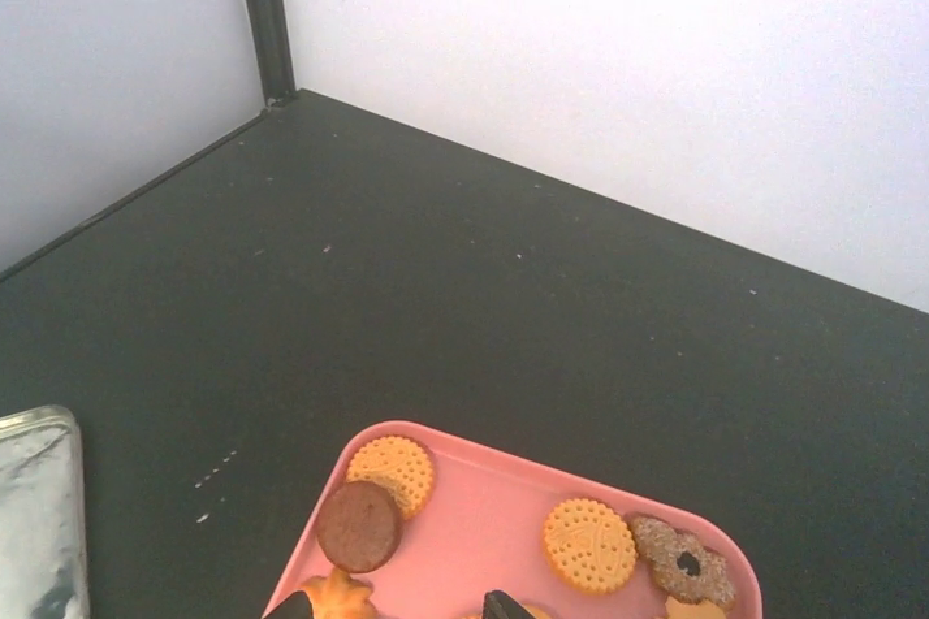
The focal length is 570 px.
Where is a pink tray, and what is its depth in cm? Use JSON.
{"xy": [461, 559], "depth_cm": 29.2}
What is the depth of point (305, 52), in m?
0.64
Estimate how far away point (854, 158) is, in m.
0.39
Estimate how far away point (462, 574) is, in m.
0.29
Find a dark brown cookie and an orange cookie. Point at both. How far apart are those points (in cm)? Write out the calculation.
Dark brown cookie: pixel (358, 524), depth ≈ 28.2 cm
Orange cookie: pixel (587, 535), depth ≈ 28.9 cm
Difference in the image plane ≈ 11.8 cm
Depth difference = 28.9 - 28.2 = 0.7 cm
Total distance = sqrt(difference in the image plane^2 + depth difference^2) = sqrt(11.8^2 + 0.7^2) = 11.8 cm
